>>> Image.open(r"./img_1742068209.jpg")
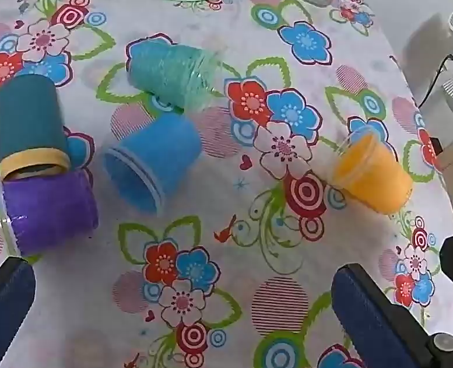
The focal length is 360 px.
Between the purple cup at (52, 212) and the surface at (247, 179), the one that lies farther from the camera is the surface at (247, 179).
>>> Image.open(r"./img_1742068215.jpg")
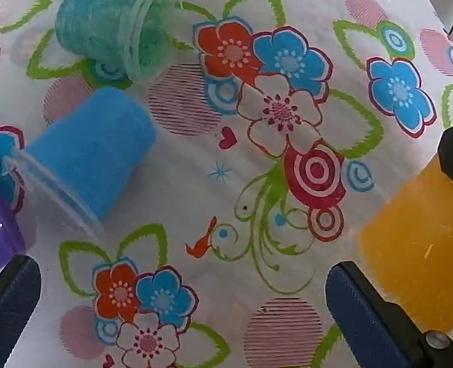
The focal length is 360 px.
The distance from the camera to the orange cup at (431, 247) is 4.9 inches.
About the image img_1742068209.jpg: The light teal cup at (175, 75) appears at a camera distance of 13.1 inches.
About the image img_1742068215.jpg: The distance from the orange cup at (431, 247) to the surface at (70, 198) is 6.7 inches.
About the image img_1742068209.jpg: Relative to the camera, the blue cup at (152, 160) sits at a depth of 11.1 inches.
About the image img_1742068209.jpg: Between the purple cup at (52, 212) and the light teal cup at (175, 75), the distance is 6.8 inches.
